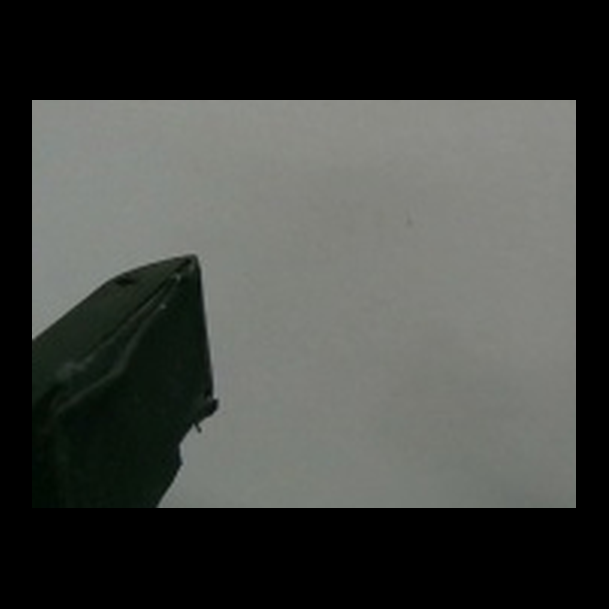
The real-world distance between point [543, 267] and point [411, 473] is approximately 6 cm.
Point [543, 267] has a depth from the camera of 17 cm.
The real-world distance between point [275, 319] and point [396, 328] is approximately 3 cm.
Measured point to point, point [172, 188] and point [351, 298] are 6 cm apart.
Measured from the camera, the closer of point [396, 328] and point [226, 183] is point [396, 328].
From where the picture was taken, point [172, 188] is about 19 cm away.
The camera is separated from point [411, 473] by 14 cm.
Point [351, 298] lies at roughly 17 cm from the camera.
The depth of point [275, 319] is 17 cm.
